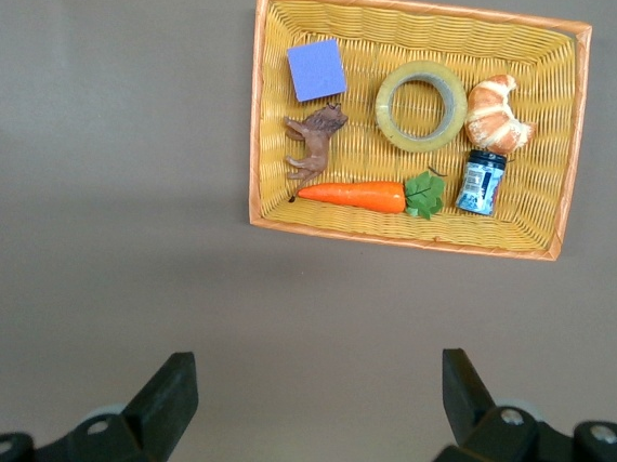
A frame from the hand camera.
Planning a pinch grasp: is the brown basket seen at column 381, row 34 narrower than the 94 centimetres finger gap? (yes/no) Yes
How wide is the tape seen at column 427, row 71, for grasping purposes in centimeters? 11.2 centimetres
